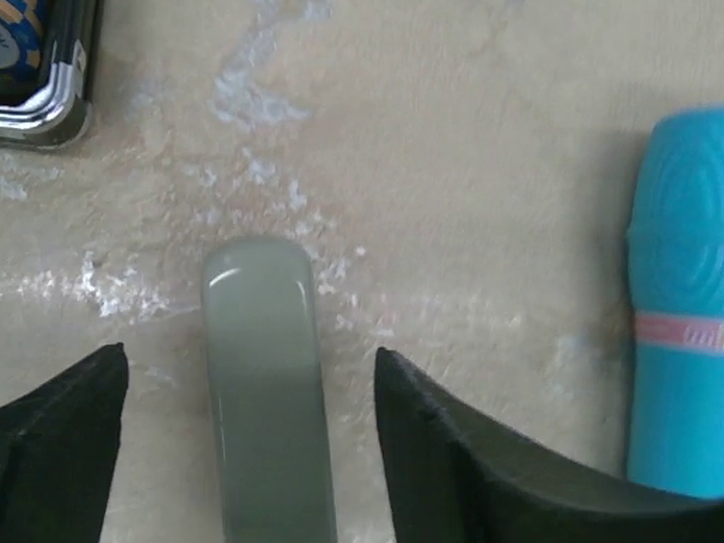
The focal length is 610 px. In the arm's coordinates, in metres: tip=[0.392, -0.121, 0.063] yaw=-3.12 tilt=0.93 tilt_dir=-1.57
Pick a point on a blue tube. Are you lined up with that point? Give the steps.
Blue tube: at (717, 228)
Where the gripper would land if lowered straight down: (249, 361)
Offset right in the image: about 0.128 m
Offset up in the image: about 0.036 m
Image right, in the arm's axes = (cos(yaw), sin(yaw)) = (cos(-3.12), sin(-3.12)) = (-1.000, -0.022)
Image up, in the arm's axes = (-sin(yaw), cos(yaw)) = (0.022, -1.000)
Move = offset right * image right + offset up * image up = 0.128 * (-1.000, -0.022) + 0.036 * (0.022, -1.000) = (-0.127, -0.039) m
Target = tip + move = (0.392, -0.121) + (-0.127, -0.039) = (0.265, -0.160) m
Length of the move = sqrt((-0.127)^2 + (-0.039)^2) = 0.133 m
Lined up (within 0.02 m)? 0.133 >= 0.02, so no
